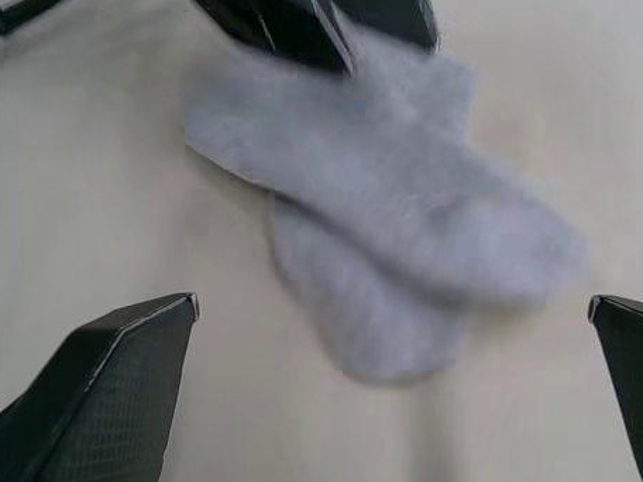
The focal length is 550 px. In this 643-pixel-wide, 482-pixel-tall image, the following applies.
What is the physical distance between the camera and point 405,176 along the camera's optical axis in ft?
0.656

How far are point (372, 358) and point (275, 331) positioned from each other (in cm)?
3.2

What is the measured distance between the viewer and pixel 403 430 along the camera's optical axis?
156mm

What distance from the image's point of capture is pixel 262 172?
0.691ft

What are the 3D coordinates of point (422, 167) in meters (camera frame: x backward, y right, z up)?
(-0.201, 0.037, 0.027)

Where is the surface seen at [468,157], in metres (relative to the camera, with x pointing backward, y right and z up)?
(-0.201, 0.054, 0.031)

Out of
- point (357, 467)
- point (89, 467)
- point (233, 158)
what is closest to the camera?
point (89, 467)

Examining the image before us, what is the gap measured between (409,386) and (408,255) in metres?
0.044

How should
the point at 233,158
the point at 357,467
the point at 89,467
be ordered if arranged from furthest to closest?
the point at 233,158 → the point at 357,467 → the point at 89,467

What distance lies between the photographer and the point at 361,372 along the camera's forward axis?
16.6 cm

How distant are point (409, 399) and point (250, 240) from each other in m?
0.078

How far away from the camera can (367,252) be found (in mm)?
187

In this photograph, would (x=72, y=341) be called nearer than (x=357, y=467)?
Yes

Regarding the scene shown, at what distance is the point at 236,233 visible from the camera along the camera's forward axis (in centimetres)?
20.0

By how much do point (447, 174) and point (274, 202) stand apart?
2.51 inches

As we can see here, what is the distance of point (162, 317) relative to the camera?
8.9 centimetres

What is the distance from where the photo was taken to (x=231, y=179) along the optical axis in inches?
8.38

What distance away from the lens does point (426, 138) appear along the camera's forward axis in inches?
8.17

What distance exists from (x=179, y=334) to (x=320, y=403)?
0.251 feet

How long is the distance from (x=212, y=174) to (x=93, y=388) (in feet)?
0.512

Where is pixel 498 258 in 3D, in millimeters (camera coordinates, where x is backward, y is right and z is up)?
(-177, 58, -6)

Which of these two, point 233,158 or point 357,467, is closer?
point 357,467

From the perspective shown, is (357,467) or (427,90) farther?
(427,90)
